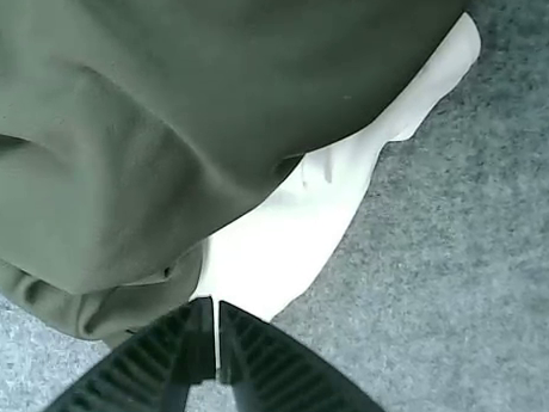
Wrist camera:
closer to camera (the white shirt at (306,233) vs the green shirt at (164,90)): green shirt
